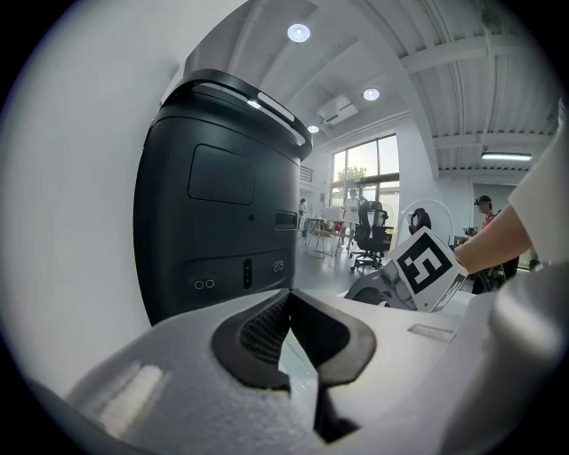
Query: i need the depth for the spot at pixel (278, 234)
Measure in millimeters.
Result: Roughly 430 mm from the viewpoint.
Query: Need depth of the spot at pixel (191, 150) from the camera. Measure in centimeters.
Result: Approximately 22.7 cm.
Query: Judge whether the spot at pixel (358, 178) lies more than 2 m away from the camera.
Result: yes
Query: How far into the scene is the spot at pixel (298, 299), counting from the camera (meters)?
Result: Maybe 0.088 m.
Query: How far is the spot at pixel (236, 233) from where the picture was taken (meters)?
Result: I'd say 0.320 m.
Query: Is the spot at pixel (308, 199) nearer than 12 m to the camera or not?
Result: yes
